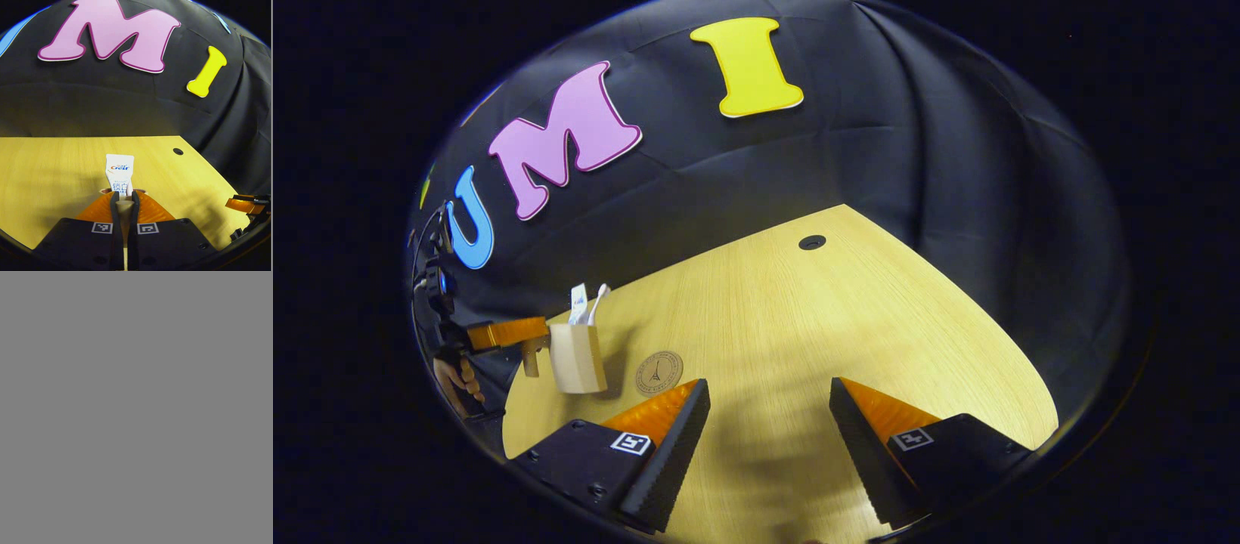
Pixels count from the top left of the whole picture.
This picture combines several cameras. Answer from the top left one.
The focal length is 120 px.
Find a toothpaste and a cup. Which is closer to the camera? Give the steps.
Toothpaste: pixel (119, 177), depth ≈ 15.3 cm
Cup: pixel (124, 204), depth ≈ 10.3 cm
Depths: 10.3 < 15.3
Closer: cup
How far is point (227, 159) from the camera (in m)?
0.62
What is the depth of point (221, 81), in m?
0.41
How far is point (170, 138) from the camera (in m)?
0.63
